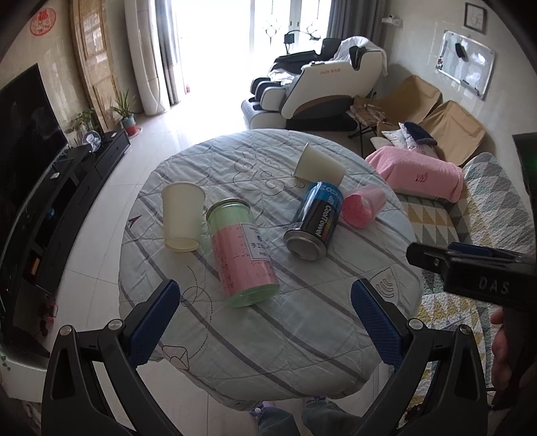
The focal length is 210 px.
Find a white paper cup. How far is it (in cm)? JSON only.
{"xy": [182, 216], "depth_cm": 27.3}
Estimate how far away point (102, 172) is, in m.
1.322
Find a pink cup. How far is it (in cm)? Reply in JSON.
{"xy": [362, 206], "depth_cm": 30.7}
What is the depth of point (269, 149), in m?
0.456
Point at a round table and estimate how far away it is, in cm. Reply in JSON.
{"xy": [302, 322], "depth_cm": 24.4}
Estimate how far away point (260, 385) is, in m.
0.195
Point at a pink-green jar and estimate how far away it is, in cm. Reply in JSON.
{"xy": [240, 252], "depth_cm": 23.5}
